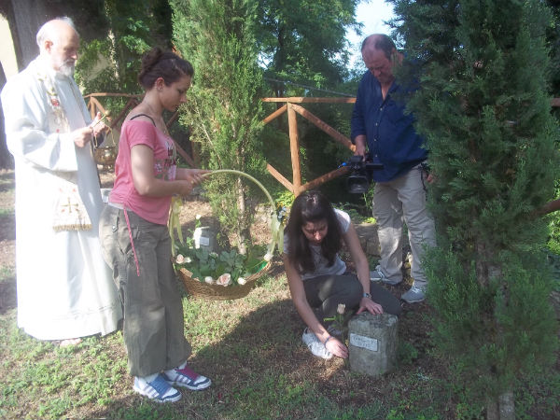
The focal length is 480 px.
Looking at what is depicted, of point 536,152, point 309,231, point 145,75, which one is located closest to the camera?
point 536,152

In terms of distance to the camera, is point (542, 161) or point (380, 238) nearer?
point (542, 161)

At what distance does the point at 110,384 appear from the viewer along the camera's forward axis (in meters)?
2.81

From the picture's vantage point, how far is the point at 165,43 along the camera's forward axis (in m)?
9.84

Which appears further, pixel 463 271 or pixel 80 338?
pixel 80 338

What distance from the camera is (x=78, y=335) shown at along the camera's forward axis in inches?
126

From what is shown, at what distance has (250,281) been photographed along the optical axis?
2.66 meters

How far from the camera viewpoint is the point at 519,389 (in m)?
2.42

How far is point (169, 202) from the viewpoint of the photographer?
2525 mm

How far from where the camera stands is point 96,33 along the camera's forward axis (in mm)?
9391

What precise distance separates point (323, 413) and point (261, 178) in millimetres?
2496

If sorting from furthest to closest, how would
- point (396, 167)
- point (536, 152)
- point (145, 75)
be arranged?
point (396, 167) > point (145, 75) > point (536, 152)

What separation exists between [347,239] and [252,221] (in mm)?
1655

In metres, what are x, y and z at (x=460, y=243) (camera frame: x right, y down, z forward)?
(0.80, 0.15, 2.11)

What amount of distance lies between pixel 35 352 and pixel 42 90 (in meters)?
1.71

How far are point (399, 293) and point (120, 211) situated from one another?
2299mm

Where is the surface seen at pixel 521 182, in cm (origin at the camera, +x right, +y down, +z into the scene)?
(88, -10, 173)

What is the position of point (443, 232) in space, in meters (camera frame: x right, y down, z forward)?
(0.72, 0.10, 2.10)

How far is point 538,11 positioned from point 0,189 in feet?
28.9

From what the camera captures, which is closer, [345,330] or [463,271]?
[463,271]

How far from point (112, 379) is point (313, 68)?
372 inches

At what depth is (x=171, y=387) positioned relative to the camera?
8.63 feet

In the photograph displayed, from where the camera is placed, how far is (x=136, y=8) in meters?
9.32
